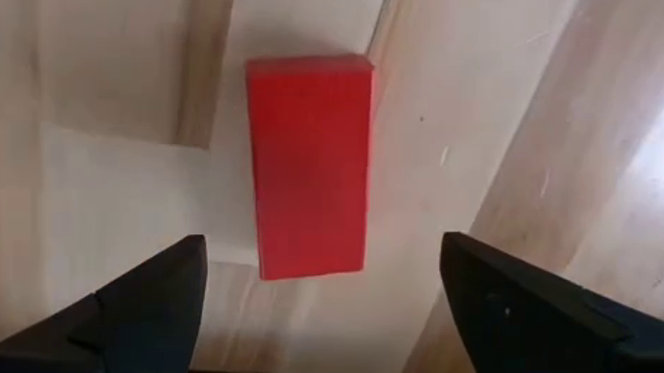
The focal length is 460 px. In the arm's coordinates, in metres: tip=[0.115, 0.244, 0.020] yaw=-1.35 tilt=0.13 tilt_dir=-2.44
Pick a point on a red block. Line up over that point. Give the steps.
Red block: at (311, 166)
Where the gripper would land: (322, 214)
Error right in the image ≈ -0.004 m
Error up in the image ≈ 0.015 m
Image right, in the arm's axes = (cos(yaw), sin(yaw)) = (cos(-1.35), sin(-1.35)) = (0.219, -0.976)
Image up, in the arm's axes = (-sin(yaw), cos(yaw)) = (0.976, 0.219)
Move = error right * image right + error up * image up = -0.004 * (0.219, -0.976) + 0.015 * (0.976, 0.219) = (0.014, 0.007) m
New position = tip + move = (0.115, 0.244) + (0.014, 0.007) = (0.129, 0.251) m
Length of the move = sqrt(0.014^2 + 0.007^2) = 0.016 m
Lined up to begin with (within 0.02 m)? 0.016 < 0.02, so yes
